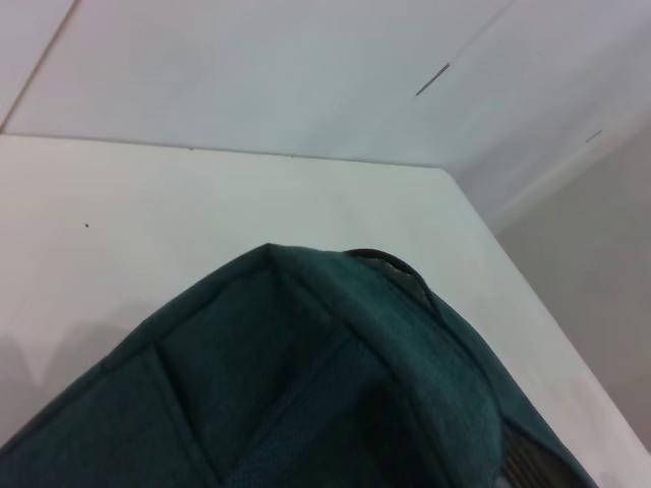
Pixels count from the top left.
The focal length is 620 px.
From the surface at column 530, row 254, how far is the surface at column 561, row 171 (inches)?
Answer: 12.5 in
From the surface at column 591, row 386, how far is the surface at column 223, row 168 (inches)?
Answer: 22.6 in
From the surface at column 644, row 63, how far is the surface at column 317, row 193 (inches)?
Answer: 26.0 in
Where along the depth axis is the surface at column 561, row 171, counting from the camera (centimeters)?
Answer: 137.8 cm
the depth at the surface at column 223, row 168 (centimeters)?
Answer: 51.0 cm
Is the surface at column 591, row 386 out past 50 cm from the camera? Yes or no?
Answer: yes
